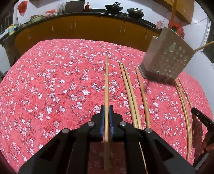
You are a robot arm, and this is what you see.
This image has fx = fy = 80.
How much distance separates the camera from the perforated holder @ (x=165, y=56) (inches)? 5.7
Could you check if the chopstick @ (x=106, y=85) is closer to the camera than 3 inches? Reply YES or NO. NO
which of the surface at (x=165, y=41) and the surface at (x=85, y=21) does the camera see from farther away surface at (x=85, y=21)
Figure out whether the surface at (x=79, y=57) or the surface at (x=128, y=49) is nearer the camera. surface at (x=79, y=57)
